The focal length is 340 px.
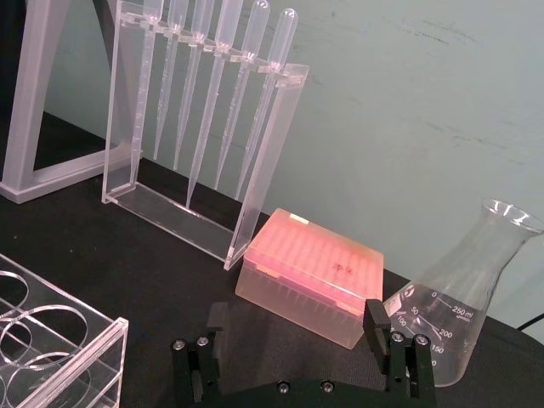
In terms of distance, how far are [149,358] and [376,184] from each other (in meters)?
0.545

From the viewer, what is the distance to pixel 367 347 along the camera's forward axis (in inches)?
11.53

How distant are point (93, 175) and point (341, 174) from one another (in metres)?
0.460

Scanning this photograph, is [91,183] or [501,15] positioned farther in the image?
[501,15]

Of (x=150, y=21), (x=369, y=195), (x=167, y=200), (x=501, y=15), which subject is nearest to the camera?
(x=150, y=21)

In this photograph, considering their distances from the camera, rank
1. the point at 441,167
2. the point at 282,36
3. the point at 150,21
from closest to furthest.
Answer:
the point at 282,36 → the point at 150,21 → the point at 441,167

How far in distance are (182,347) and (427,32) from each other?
0.593 m

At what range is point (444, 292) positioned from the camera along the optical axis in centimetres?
25.0

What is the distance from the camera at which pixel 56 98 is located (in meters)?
0.849

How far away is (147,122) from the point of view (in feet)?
2.528

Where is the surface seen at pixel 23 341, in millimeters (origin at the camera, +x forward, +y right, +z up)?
(205, -153, -85)

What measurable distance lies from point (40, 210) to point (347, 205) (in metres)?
0.545

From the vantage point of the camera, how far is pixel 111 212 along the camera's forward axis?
0.340 m

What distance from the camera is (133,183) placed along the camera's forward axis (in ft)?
1.198

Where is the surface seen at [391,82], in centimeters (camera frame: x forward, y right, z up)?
(58.0, 20.9, 21.3)

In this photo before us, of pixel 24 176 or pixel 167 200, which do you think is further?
pixel 167 200

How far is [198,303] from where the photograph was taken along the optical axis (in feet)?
0.917

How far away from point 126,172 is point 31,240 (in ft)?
0.352

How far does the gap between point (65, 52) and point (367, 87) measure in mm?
700

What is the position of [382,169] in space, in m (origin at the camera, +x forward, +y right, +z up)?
(0.649, 0.216, 0.068)

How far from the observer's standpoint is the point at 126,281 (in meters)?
0.276

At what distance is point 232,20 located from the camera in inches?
10.24

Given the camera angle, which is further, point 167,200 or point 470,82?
point 470,82
